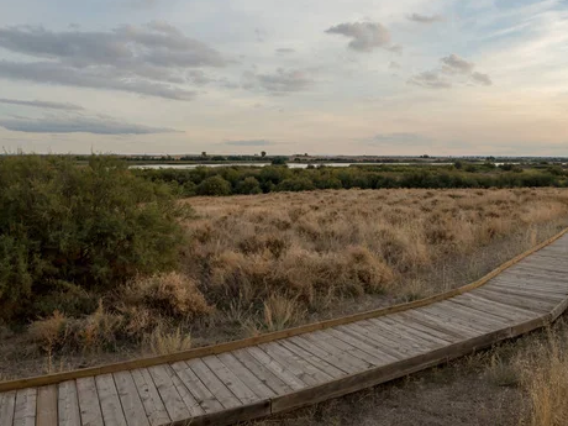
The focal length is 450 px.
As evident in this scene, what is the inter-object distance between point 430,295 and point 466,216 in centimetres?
1029

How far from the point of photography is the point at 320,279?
321 inches

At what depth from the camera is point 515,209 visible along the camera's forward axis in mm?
19768

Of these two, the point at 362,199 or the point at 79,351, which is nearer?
the point at 79,351

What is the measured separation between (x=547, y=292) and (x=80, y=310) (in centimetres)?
769

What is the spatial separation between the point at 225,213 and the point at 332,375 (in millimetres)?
14263

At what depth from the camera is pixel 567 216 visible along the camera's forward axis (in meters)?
18.8

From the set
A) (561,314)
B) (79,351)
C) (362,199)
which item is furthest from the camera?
(362,199)

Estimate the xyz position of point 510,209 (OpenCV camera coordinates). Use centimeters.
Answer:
(1021, -17, 1973)

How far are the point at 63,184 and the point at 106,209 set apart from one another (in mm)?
796

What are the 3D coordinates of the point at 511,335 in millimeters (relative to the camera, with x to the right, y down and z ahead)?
(3088, 1654, 5981)

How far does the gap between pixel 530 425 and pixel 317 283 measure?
15.5ft

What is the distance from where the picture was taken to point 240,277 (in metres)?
8.08

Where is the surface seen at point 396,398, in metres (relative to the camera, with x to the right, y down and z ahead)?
(1.21, 1.97, 4.77)

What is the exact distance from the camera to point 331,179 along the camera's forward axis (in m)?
55.0

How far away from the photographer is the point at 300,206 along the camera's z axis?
20.5 metres

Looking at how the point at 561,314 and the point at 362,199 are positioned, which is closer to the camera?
the point at 561,314

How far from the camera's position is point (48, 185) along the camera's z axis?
6969mm

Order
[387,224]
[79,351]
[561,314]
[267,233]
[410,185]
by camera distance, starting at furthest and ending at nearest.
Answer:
1. [410,185]
2. [387,224]
3. [267,233]
4. [561,314]
5. [79,351]

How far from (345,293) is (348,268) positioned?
2.04 feet

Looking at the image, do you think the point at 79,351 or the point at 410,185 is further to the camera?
the point at 410,185

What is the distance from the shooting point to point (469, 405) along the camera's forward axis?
4.54m

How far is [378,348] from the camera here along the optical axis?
5.33 m
